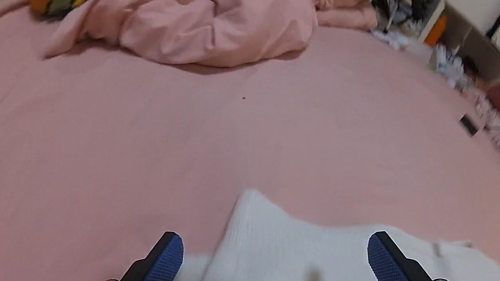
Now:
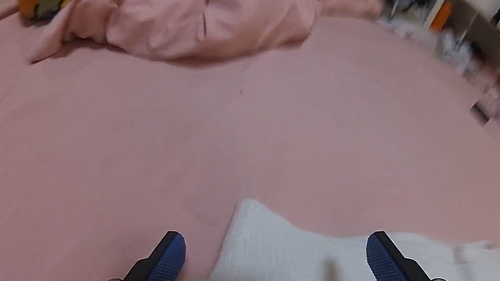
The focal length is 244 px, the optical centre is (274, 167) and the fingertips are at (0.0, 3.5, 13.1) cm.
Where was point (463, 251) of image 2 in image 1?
[443, 248]
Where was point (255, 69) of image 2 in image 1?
[257, 76]
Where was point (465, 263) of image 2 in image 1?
[441, 258]
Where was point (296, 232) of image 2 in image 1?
[292, 220]
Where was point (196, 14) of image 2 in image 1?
[205, 25]
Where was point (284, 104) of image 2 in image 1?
[283, 108]
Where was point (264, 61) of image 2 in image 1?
[265, 69]
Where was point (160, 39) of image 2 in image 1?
[171, 45]
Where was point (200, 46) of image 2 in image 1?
[208, 55]
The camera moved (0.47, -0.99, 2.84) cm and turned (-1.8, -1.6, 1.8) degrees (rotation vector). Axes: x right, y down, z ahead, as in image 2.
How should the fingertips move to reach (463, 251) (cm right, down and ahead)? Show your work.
Match in image 1: (443, 248)
Lens distortion: too large to triangulate
Depth by eye ≈ 18.8 cm
Right of the camera ≈ 19.9 cm
Down from the camera ≈ 8.8 cm
Offset = (right, down, depth) - fingertips = (19.9, 8.8, 18.8) - (0.0, 3.5, 13.1) = (19.9, 5.3, 5.7) cm
Between the fingers? no
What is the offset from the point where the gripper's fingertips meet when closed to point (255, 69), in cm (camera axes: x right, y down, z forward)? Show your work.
Match in image 1: (257, 76)
Lens distortion: small
Without the rotation = (257, 76) rotated by (1.8, 1.6, -1.8) degrees = (261, 68)
Disparity in x = 261 - 255 = 6 px, too small to triangulate
Depth by eye ≈ 28.2 cm
Right of the camera ≈ -2.3 cm
Down from the camera ≈ -12.1 cm
Offset = (right, down, depth) - fingertips = (-2.3, -12.1, 28.2) - (0.0, 3.5, 13.1) = (-2.3, -15.6, 15.1) cm
Between the fingers? no
